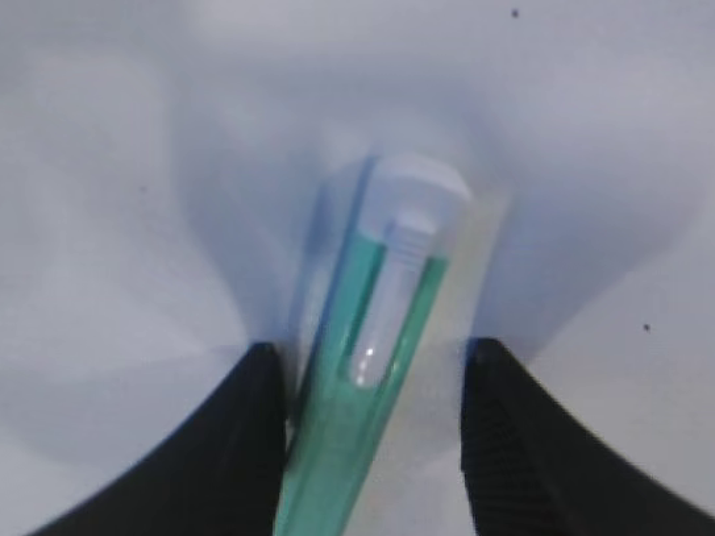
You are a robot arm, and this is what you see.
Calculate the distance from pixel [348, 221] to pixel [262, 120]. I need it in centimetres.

2.1 cm

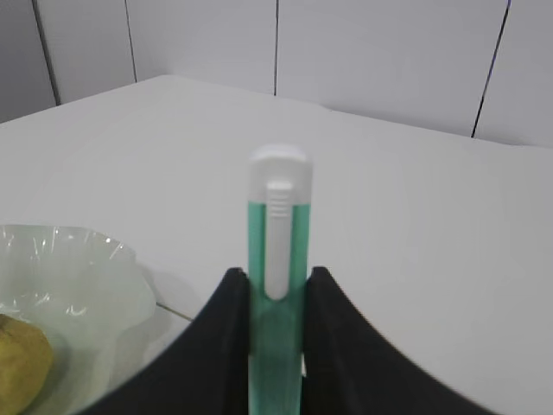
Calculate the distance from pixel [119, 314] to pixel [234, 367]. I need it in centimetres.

26.6 cm

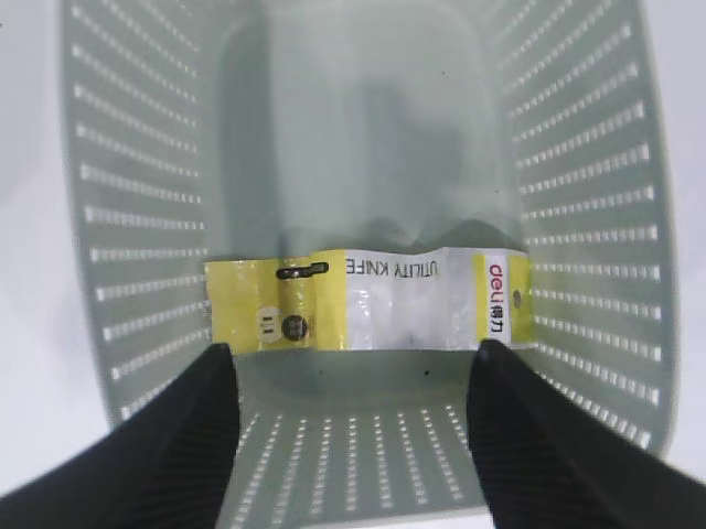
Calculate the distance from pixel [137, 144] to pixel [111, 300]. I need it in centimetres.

5.6 cm

